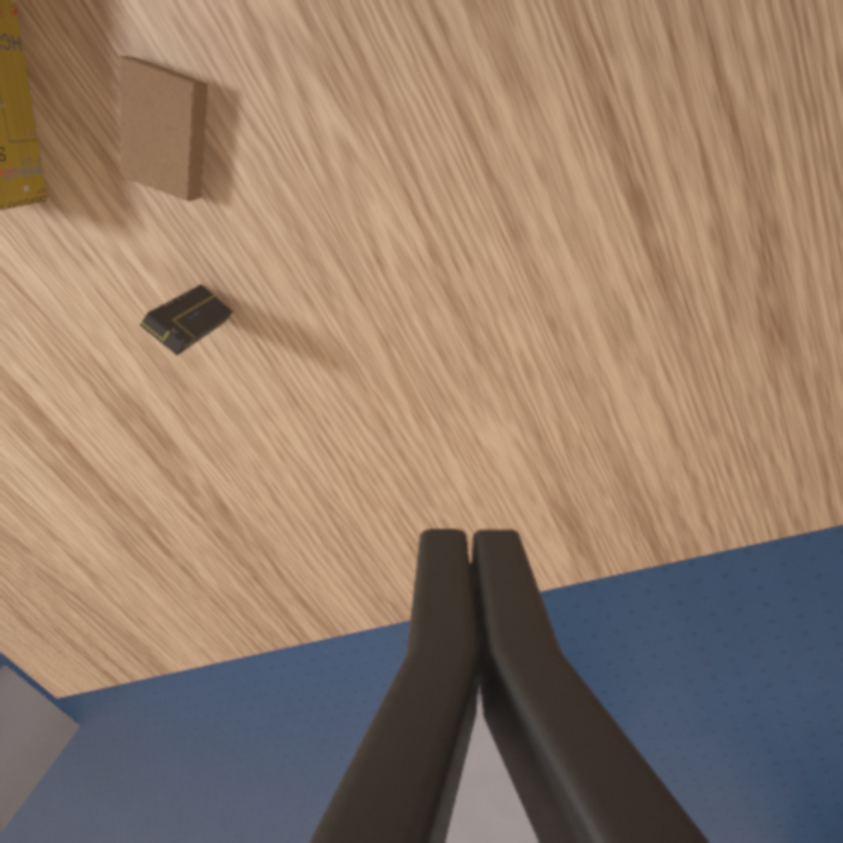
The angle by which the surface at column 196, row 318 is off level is 90°.
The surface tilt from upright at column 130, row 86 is 90°.
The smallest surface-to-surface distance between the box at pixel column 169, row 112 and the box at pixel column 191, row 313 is 2.1 inches.
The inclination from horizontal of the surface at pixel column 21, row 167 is 90°.
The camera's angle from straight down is 33°.
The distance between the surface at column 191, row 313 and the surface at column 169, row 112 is 4.1 inches.
